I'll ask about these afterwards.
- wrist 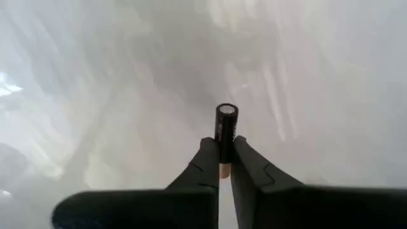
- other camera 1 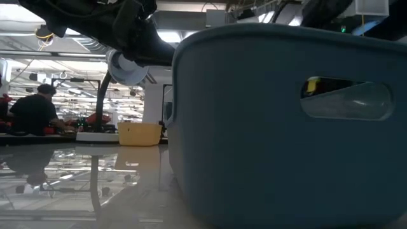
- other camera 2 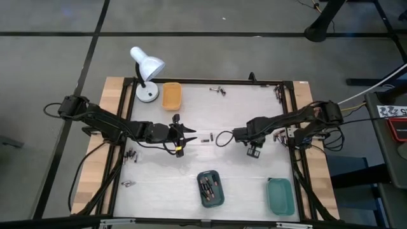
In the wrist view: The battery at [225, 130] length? close to 1 inch
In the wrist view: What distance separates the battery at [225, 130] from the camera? Estimated at 4 inches.
